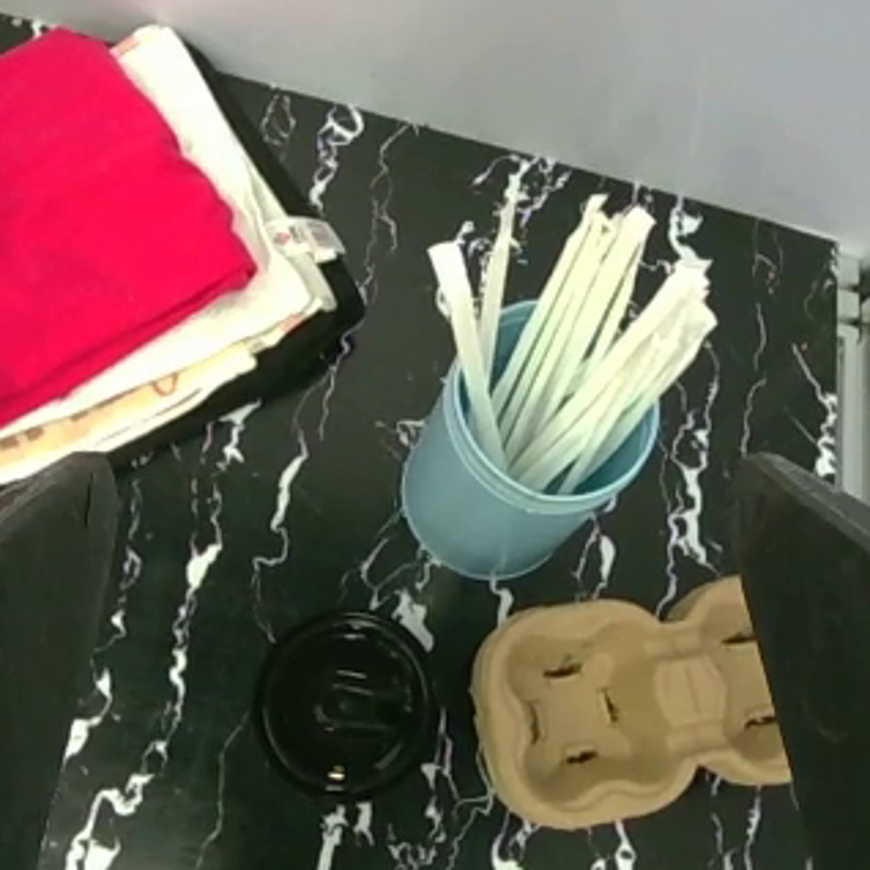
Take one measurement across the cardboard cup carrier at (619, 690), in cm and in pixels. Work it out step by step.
True span ≈ 10.6 cm
Edge pixels: (599, 599), (646, 813)
Apparent span = sqrt((646 - 599)^2 + (813 - 599)^2) = 219 px
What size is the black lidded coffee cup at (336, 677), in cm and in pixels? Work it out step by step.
True span ≈ 8.5 cm
Edge pixels: (316, 615), (375, 792)
Apparent span = sqrt((375 - 316)^2 + (792 - 615)^2) = 187 px
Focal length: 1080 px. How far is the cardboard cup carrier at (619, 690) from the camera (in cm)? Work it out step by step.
Depth = focal length * true span / apparent span = 1080 * 10.6 / 219 = 52.3 cm
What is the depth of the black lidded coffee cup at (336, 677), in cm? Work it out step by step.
Depth = focal length * true span / apparent span = 1080 * 8.5 / 187 = 49.1 cm
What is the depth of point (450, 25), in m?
0.690
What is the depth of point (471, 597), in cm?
63.1
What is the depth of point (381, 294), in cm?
71.0
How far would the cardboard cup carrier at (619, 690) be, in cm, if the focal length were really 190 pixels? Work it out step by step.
Depth = focal length * true span / apparent span = 190 * 10.6 / 219 = 9.2 cm
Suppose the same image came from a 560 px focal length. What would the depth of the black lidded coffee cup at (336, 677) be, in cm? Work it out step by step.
Depth = focal length * true span / apparent span = 560 * 8.5 / 187 = 25.5 cm
